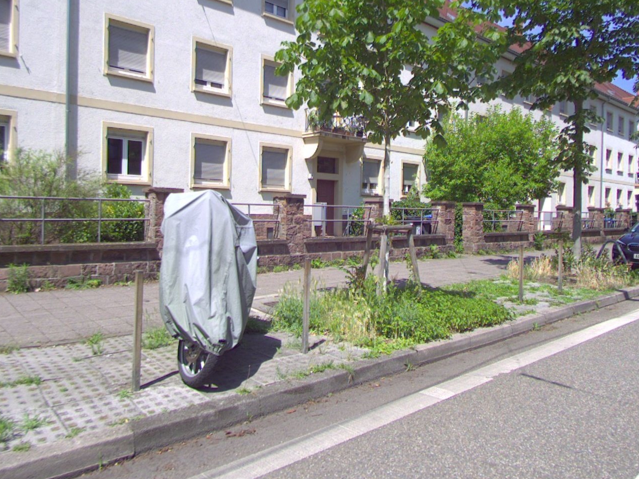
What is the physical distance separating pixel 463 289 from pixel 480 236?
756cm

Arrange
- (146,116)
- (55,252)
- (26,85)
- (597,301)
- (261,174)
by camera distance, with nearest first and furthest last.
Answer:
1. (55,252)
2. (597,301)
3. (26,85)
4. (146,116)
5. (261,174)

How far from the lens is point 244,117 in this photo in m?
16.7

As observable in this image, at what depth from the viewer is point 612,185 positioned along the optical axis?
40.9m

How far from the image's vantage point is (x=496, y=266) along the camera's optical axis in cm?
1246

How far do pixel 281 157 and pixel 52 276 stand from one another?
11.6 metres

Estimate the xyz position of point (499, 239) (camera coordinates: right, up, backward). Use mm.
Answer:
(5866, 16, -16634)

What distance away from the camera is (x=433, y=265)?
1204 centimetres

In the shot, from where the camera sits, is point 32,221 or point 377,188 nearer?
point 32,221

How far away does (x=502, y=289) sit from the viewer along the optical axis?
9.17m

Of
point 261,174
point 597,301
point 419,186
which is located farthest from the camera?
point 419,186

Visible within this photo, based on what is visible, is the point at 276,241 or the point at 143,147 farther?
the point at 143,147

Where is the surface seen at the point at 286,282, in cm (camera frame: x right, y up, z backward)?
(-60, -74, -890)

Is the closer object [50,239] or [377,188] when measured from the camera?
[50,239]

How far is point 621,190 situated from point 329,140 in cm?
3458

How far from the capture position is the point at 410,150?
23.1m

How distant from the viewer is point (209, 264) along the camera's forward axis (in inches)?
158

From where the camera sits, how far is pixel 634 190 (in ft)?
148

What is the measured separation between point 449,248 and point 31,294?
11.1 meters

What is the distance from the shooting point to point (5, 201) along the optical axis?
290 inches

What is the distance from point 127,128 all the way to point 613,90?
44.9 meters

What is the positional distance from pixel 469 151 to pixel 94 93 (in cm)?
1496

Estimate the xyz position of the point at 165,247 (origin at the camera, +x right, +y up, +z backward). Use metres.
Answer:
(-1.28, -0.06, -4.07)
